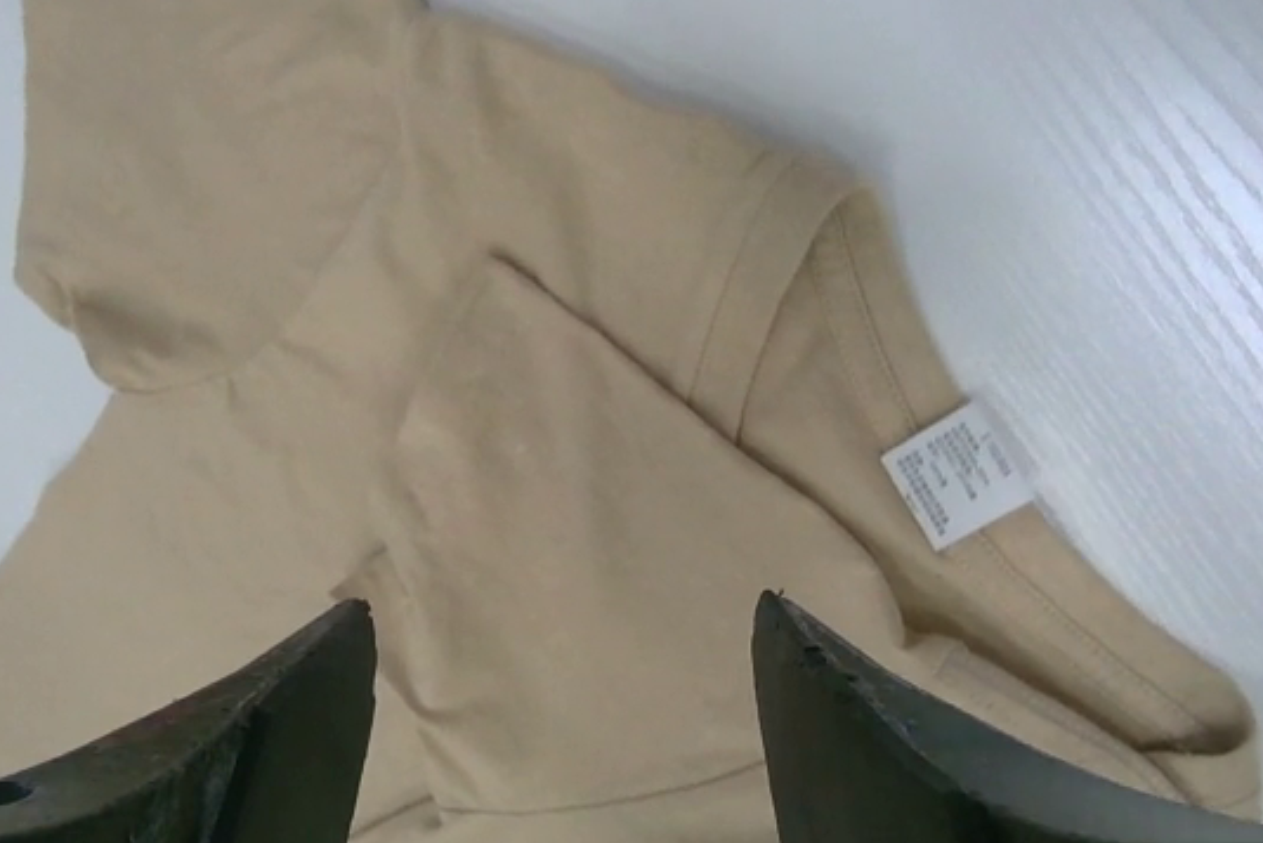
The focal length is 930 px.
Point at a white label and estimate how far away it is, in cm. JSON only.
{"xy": [957, 475], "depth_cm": 26.1}
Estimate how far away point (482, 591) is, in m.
0.337
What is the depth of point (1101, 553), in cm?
25.1
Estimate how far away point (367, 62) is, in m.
0.301
